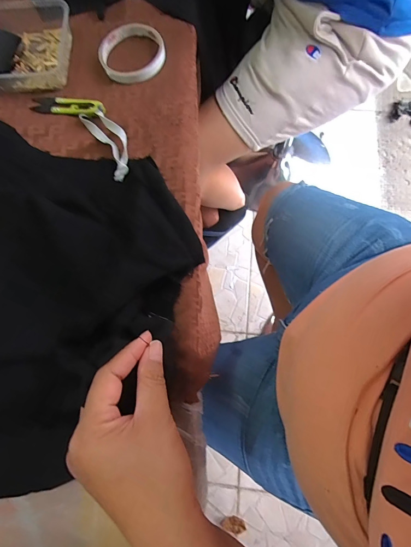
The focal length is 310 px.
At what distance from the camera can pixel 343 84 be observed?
52.4 centimetres

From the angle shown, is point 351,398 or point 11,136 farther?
point 11,136

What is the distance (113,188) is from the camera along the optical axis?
0.350 metres

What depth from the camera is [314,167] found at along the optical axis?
3.931ft

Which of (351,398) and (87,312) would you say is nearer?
(351,398)

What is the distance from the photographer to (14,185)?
340 millimetres

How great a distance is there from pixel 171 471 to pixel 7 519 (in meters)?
0.242

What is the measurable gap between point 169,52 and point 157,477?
46.3 cm

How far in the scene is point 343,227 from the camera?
0.446 m

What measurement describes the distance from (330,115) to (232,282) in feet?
1.874

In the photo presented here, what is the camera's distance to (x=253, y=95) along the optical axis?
1.757 ft

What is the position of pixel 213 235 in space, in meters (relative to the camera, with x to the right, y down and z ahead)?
(0.028, -0.126, 1.005)

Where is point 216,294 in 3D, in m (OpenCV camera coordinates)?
(0.035, 0.069, 1.012)

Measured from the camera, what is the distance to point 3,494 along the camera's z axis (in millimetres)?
289

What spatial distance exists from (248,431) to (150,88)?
1.508 ft

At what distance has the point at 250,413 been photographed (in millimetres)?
404

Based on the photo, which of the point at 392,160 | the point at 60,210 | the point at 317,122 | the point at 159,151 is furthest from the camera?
the point at 392,160

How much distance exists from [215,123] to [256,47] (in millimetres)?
157

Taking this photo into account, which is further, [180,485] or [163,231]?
[163,231]

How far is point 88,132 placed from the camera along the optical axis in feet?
1.234

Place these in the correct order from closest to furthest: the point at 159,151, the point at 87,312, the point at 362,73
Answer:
the point at 87,312
the point at 159,151
the point at 362,73

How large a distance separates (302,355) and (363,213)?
271 mm

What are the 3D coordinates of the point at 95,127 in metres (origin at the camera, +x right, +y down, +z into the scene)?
(-0.135, -0.179, 0.375)
